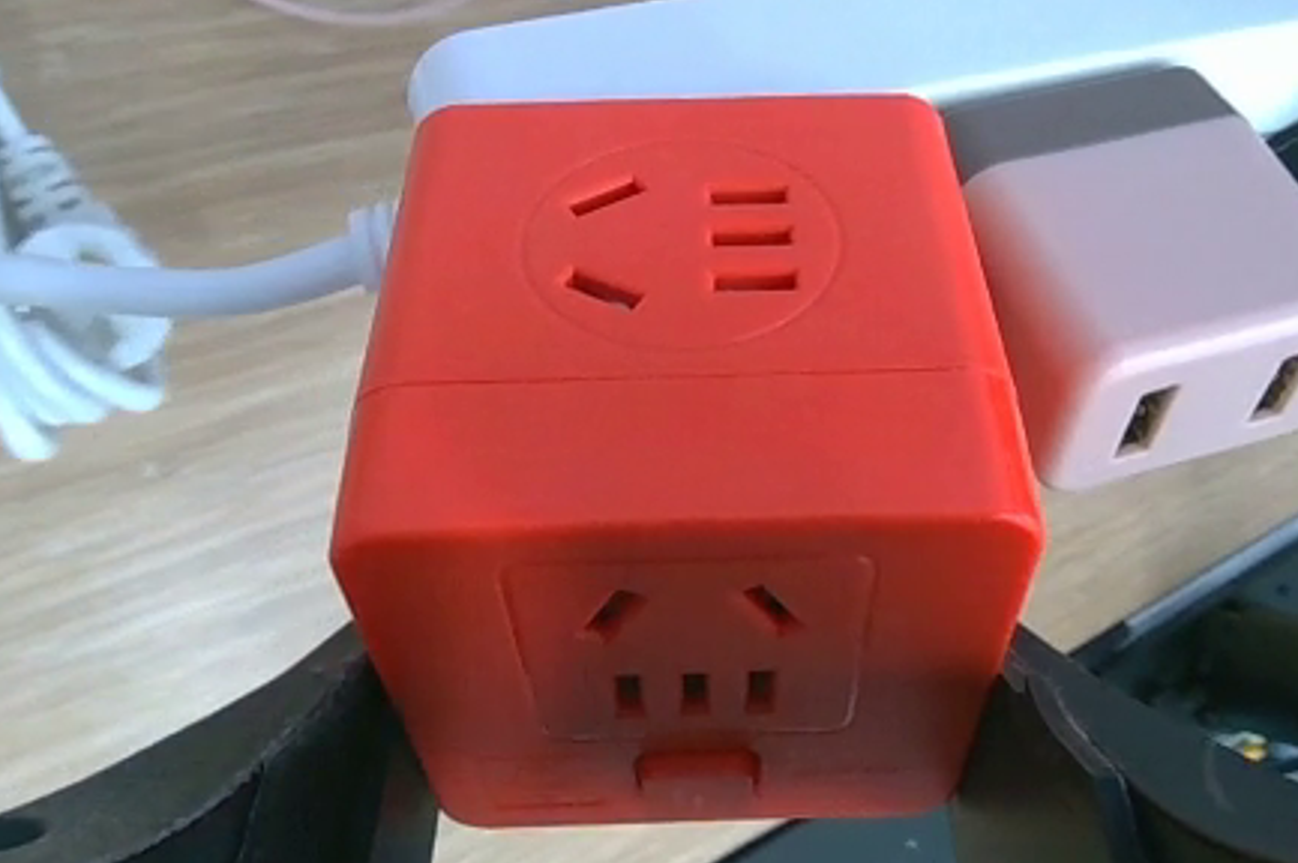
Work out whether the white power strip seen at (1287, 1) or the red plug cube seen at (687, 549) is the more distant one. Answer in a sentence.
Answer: As for the white power strip seen at (1287, 1) and the red plug cube seen at (687, 549), the farther away is the white power strip.
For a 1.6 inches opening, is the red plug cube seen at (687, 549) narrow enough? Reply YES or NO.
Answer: NO
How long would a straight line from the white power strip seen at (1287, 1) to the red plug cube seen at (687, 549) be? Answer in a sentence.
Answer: A straight line from the white power strip seen at (1287, 1) to the red plug cube seen at (687, 549) would be 4.8 inches long.
